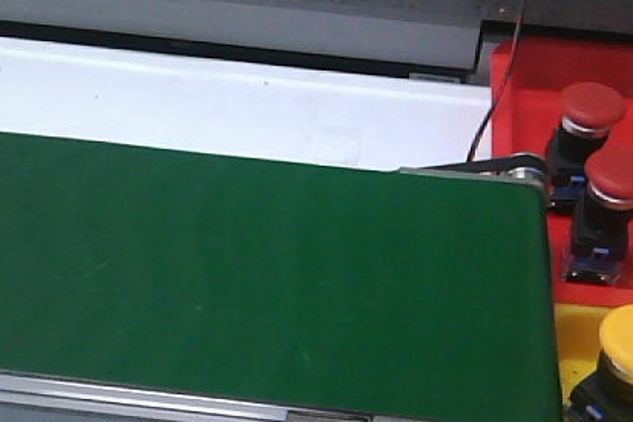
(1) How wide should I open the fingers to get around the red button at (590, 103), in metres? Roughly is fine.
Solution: I'd put it at 0.03 m.
